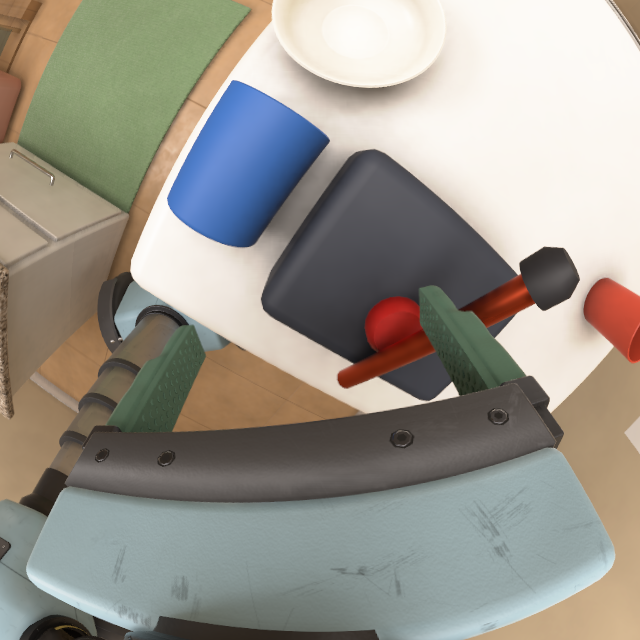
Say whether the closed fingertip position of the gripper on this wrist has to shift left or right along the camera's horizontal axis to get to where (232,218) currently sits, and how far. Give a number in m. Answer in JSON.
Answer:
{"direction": "left", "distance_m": 0.047}

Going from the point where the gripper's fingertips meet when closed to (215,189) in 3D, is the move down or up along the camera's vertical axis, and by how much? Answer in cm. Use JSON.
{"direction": "up", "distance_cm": 7.9}

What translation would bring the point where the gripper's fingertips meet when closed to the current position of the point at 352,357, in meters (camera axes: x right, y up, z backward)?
(0.032, -0.027, -0.087)

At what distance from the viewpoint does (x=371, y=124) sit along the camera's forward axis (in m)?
0.218

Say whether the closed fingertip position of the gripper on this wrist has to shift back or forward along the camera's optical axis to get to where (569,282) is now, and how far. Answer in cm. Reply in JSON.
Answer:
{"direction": "back", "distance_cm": 4.9}

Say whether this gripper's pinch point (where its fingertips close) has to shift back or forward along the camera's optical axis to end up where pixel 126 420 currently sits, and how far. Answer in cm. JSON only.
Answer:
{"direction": "back", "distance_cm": 6.2}

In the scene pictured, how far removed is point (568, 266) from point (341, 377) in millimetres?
175

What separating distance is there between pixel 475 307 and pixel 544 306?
36 mm

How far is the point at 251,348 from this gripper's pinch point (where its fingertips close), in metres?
0.181

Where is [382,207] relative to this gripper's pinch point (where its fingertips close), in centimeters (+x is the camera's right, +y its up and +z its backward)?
(4.5, 7.1, -3.3)

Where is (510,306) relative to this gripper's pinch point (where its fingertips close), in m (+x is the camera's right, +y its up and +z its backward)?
(0.095, 0.008, 0.023)

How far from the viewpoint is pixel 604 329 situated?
10.26 inches

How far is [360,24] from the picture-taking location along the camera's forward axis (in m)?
0.170

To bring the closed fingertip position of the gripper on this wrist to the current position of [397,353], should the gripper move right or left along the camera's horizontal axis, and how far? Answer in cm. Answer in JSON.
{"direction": "right", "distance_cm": 5.4}

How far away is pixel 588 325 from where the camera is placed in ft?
1.020

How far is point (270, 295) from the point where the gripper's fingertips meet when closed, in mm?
72

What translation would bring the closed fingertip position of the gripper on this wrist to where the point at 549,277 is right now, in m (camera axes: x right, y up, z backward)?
(0.102, 0.019, 0.045)

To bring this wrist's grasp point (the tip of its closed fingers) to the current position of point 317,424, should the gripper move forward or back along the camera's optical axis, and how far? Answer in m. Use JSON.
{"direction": "back", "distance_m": 0.088}

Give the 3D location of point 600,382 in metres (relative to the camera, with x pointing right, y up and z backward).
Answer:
(0.725, -0.162, -0.585)
